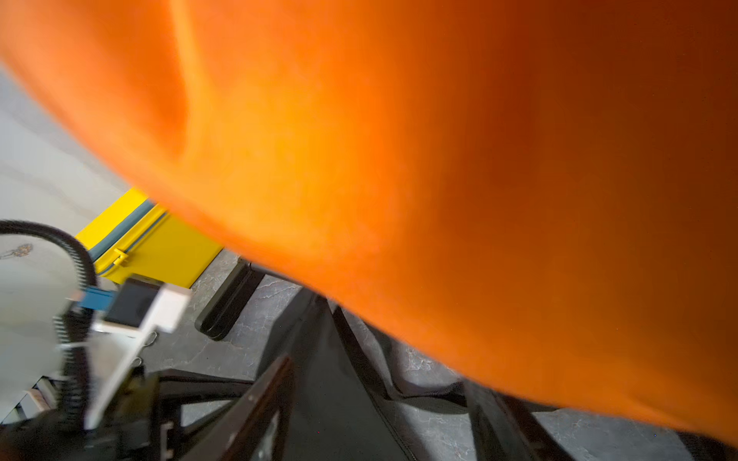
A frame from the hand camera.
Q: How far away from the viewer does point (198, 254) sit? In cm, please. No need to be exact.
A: 52 cm
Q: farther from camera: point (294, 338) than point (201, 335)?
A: no
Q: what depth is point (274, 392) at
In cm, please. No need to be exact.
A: 8 cm
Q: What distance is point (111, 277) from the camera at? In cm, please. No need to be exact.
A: 42 cm
